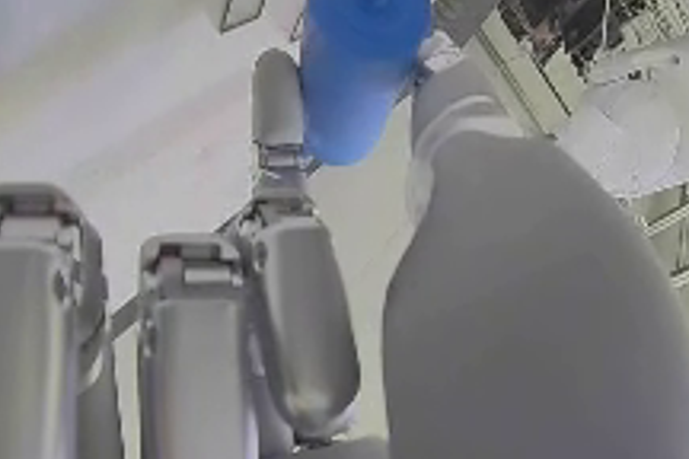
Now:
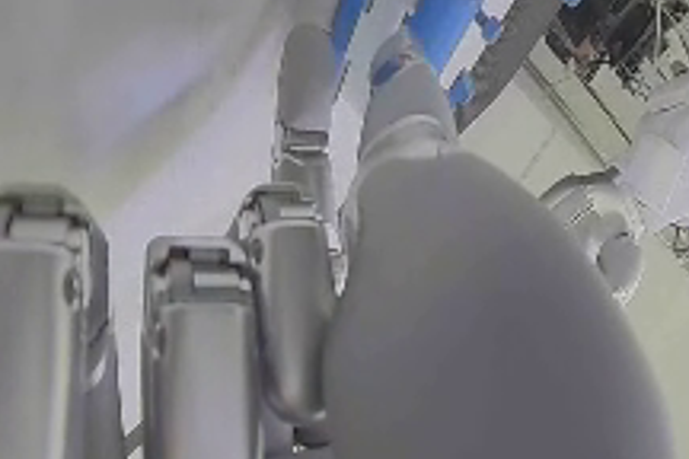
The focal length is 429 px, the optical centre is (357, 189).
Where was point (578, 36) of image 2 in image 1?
[536, 18]
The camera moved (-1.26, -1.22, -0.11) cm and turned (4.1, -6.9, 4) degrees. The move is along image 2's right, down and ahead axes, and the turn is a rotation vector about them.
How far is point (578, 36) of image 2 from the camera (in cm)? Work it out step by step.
Same point in image 1: (536, 18)
Lens distortion: too large to triangulate
Depth by eye ≈ 177.3 cm
